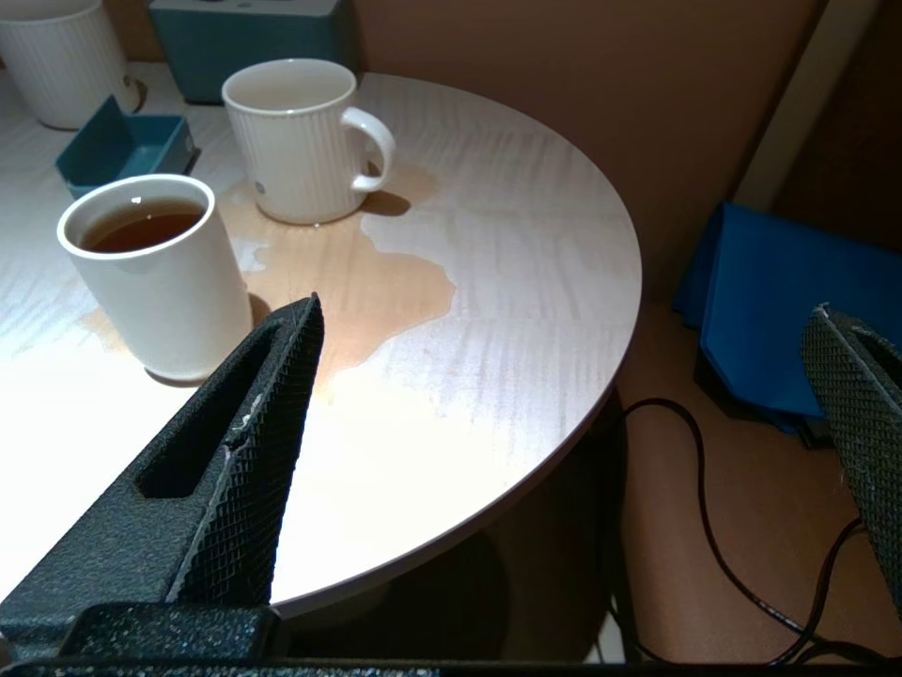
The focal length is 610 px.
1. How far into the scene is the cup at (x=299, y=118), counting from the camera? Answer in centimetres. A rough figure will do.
41 cm.
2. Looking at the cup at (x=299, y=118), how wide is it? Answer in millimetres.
99 mm.
